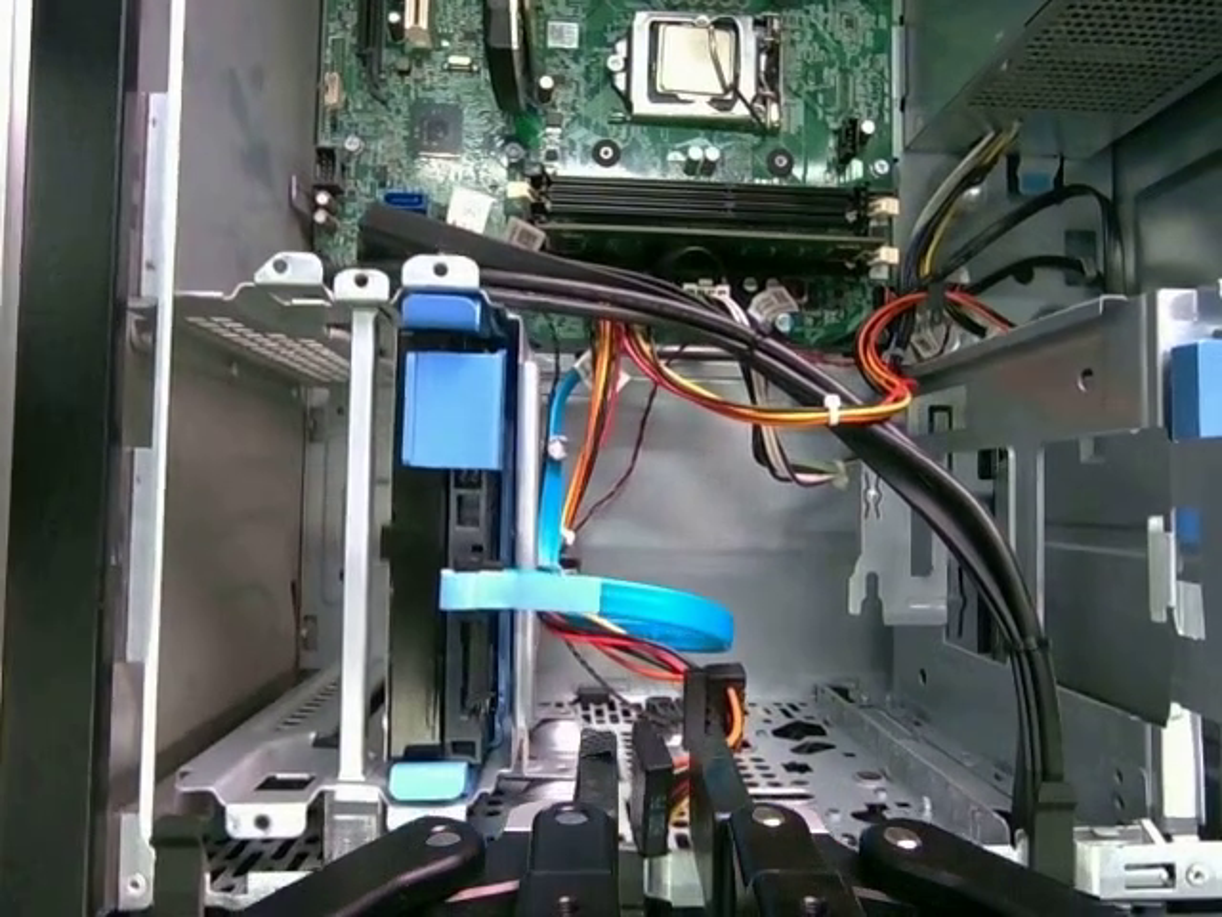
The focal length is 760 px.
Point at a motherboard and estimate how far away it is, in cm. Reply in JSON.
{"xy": [669, 138], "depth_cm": 32.0}
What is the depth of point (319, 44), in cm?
31.5
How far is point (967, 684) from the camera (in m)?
0.262
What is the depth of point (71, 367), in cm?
15.0
